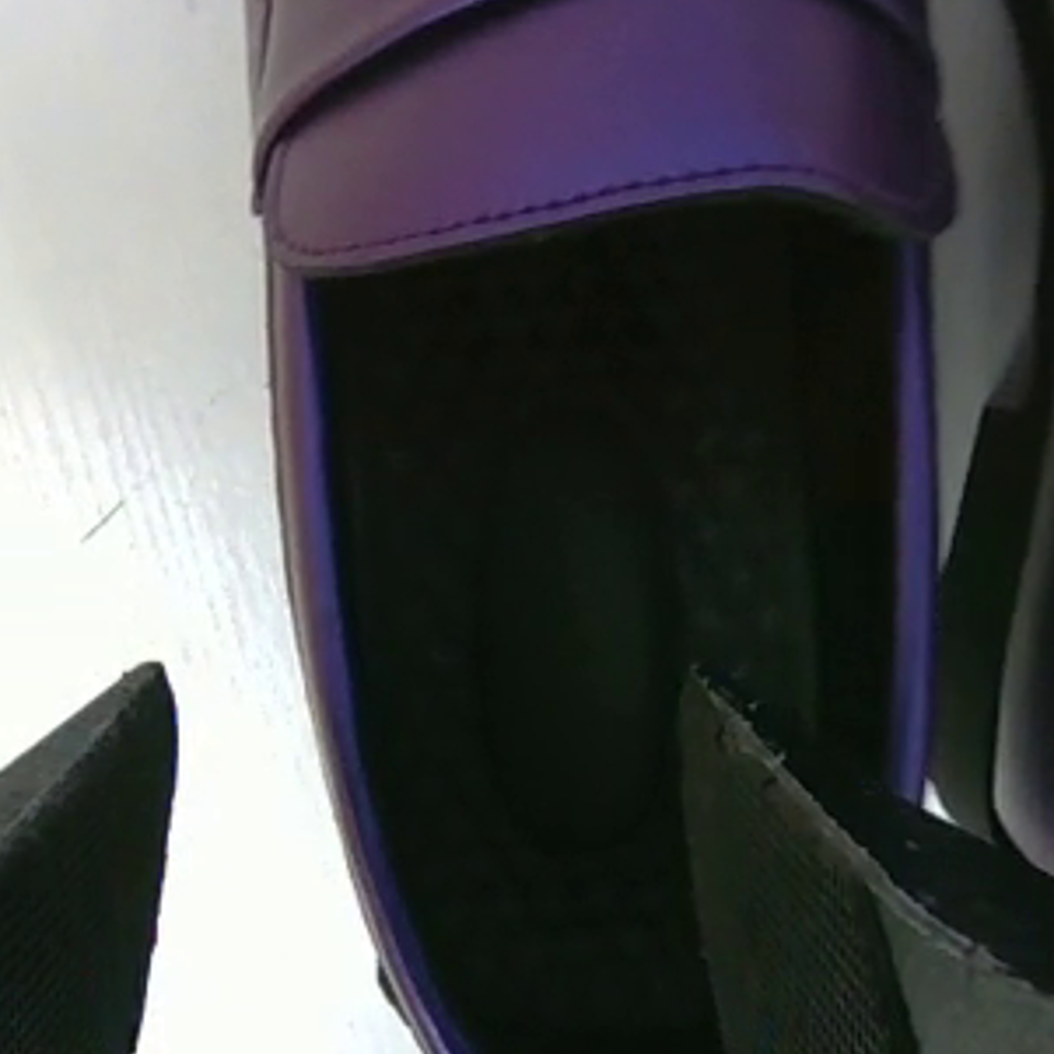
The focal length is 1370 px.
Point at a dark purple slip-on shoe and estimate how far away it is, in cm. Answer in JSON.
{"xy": [604, 176], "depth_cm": 13.9}
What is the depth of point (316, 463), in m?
0.155
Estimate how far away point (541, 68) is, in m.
0.144
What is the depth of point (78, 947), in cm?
10.6
